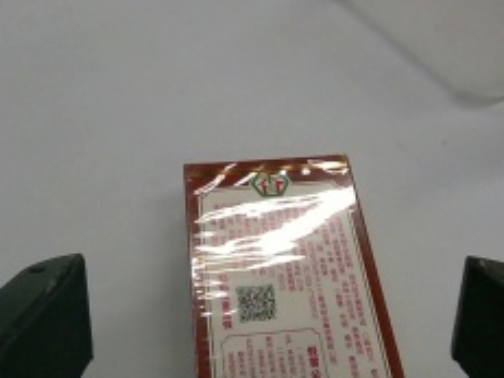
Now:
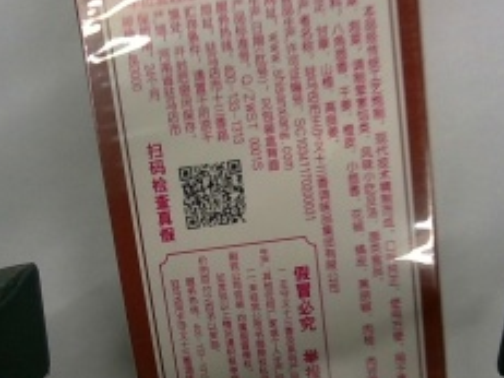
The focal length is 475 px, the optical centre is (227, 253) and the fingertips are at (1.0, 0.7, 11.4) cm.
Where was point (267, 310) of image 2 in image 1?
[291, 374]
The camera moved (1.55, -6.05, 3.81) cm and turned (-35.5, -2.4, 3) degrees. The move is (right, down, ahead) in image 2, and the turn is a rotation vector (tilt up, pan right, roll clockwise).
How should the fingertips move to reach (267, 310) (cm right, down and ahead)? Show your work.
Match in image 1: (291, 374)
Lens distortion: small
With the camera's turn undone = (291, 374) rotated by (35.5, 2.4, -3) degrees = (314, 64)
Shift in y = 64 − 310 = -246 px
Pixels from centre = 64 − 253 = -189 px
Depth = (focal length × move down − pixels from centre × move ahead) / shift = (475 × (-6.05) − (-189) × 3.81) / (-246) = (-2873.75 − (-720.09)) / (-246) = -2153.66 / (-246) = 8.8 cm
Right of the camera = (x − centre x) × depth / focal length = (267 − 227) × 8.8 / 475 = 0.7 cm
Down from the camera = (y − centre y) × depth / focal length = (310 − 253) × 8.8 / 475 = 1.1 cm
From the fingertips = (right, down, depth) − fingertips = (0.7, 1.1, 8.8) − (1.0, 0.7, 11.4) = (-0.3, 0.4, -2.6) cm
Between the fingers? maybe
